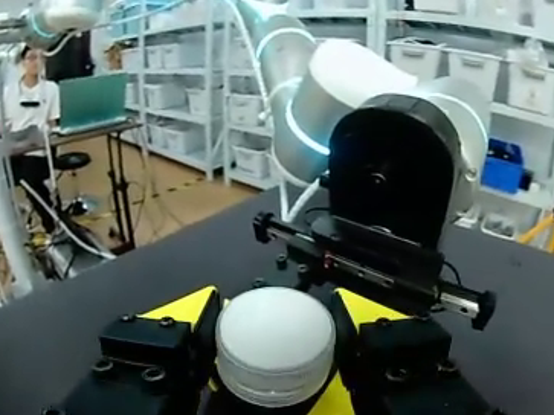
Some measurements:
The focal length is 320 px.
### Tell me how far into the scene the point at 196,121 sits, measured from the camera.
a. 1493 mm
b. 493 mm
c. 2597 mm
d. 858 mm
c

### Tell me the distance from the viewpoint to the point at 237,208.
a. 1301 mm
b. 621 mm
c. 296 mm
b

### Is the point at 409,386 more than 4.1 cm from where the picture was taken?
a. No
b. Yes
b

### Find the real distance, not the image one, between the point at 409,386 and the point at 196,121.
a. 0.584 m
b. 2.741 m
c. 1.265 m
b

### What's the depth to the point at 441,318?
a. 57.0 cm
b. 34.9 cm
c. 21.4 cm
b

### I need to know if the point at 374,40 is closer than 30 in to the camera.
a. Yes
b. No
b

